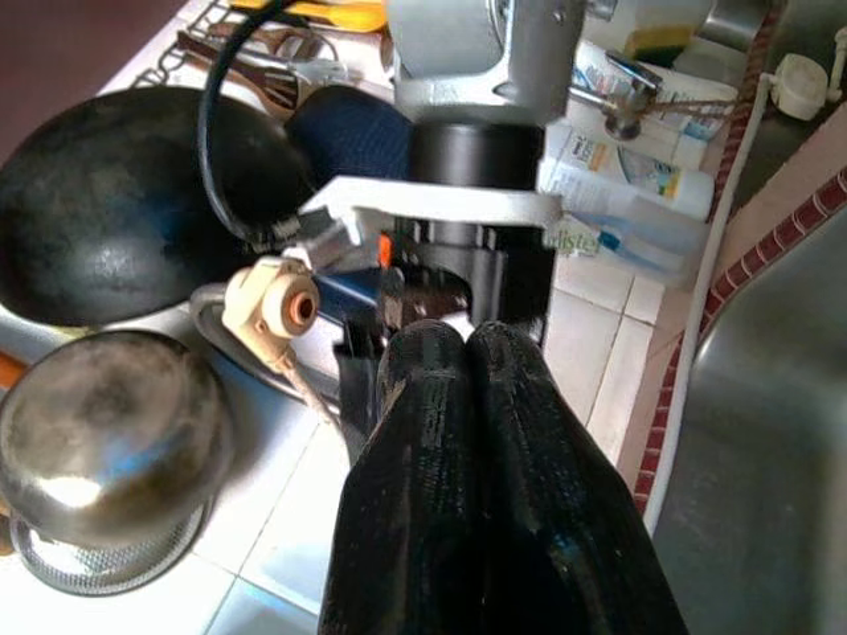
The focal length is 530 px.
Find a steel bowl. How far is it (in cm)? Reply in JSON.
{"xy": [115, 426], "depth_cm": 39.4}
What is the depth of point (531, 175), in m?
0.20
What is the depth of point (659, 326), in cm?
55.0
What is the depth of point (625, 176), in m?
0.56
